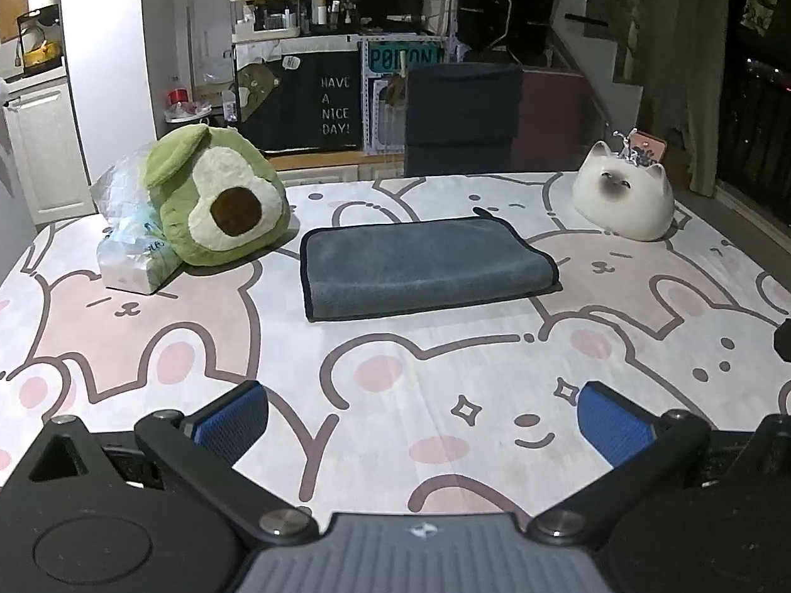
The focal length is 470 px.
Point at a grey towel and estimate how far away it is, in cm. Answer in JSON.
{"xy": [420, 266], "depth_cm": 57.5}
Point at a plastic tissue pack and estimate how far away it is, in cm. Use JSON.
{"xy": [131, 238], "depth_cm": 49.5}
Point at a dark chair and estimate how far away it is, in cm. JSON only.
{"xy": [461, 119], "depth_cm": 140.7}
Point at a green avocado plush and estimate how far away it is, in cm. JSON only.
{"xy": [213, 207], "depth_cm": 54.2}
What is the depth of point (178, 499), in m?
0.060
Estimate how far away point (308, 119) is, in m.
2.198
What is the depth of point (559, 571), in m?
0.049
